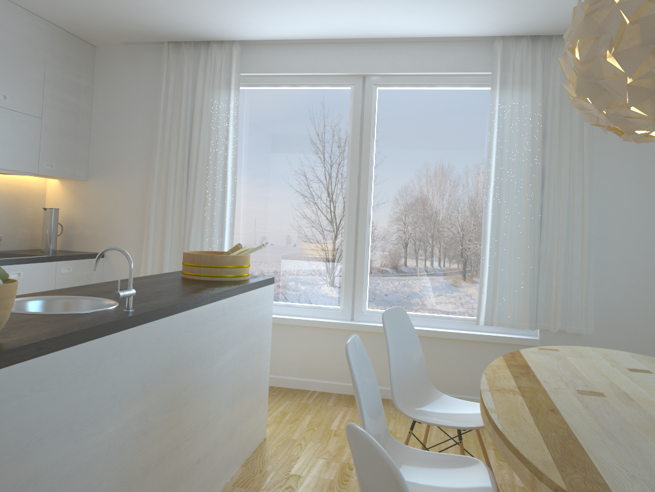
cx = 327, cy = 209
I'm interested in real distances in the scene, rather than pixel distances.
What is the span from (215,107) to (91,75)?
1188 mm

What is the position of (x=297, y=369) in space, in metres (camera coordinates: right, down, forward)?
(-0.23, 1.24, 4.40)

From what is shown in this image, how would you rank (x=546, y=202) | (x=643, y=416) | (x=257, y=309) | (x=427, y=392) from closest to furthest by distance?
(x=643, y=416) → (x=427, y=392) → (x=257, y=309) → (x=546, y=202)

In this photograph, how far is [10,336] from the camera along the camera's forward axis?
1.45 m

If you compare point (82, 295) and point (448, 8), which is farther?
point (448, 8)

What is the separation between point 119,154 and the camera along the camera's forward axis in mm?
4768

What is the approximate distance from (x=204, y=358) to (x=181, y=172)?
244cm

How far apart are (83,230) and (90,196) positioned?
0.29 meters

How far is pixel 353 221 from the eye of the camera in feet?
14.5

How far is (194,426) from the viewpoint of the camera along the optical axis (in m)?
2.35

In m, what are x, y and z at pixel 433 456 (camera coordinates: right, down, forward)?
(0.38, 0.88, 2.03)

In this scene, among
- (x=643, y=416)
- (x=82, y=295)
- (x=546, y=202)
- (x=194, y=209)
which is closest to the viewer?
(x=643, y=416)

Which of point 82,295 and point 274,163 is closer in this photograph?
point 82,295

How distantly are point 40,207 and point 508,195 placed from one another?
151 inches

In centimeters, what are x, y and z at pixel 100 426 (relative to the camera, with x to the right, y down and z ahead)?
(-68, 64, 169)

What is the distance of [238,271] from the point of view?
3092mm

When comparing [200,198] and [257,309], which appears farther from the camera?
[200,198]

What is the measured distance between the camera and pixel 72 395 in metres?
1.55

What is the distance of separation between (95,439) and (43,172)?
10.4 feet

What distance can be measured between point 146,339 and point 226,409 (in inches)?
36.9

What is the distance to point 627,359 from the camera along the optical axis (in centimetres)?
260

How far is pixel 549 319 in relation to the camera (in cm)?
396

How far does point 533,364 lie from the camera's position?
2.42 m
